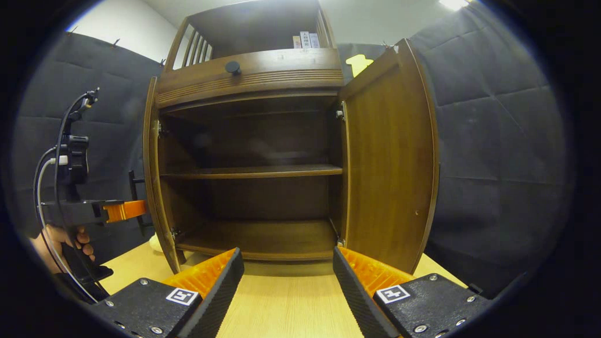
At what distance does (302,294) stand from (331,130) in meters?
0.55

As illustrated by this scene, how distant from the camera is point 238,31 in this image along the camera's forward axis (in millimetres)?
646

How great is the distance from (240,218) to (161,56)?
1551 millimetres

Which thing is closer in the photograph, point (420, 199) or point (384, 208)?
point (420, 199)

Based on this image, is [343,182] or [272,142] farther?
[272,142]

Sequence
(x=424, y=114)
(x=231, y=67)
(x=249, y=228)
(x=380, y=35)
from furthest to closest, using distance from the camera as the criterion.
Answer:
(x=380, y=35) > (x=249, y=228) > (x=231, y=67) > (x=424, y=114)

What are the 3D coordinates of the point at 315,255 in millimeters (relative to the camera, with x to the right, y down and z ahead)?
(45, 268, 462)

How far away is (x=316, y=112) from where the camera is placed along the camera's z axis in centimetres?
65.9

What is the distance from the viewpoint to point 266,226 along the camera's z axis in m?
0.68

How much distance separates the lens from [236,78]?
404 mm

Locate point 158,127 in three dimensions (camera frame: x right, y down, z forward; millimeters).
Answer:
(-399, -133, 403)

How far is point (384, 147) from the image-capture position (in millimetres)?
284

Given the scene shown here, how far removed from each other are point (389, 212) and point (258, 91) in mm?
409

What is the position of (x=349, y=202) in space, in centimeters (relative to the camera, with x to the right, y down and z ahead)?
(12.1, 9.2, 43.9)

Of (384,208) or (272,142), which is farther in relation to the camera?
(272,142)

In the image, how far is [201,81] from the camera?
402 mm

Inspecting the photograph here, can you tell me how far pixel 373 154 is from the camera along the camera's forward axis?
324mm

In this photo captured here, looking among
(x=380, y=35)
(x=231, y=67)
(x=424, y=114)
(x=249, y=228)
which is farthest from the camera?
(x=380, y=35)

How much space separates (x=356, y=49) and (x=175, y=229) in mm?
1445

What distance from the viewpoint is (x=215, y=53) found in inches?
29.27

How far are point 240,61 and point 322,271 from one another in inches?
29.15

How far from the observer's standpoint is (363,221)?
1.207 feet

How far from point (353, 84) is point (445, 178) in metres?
0.64
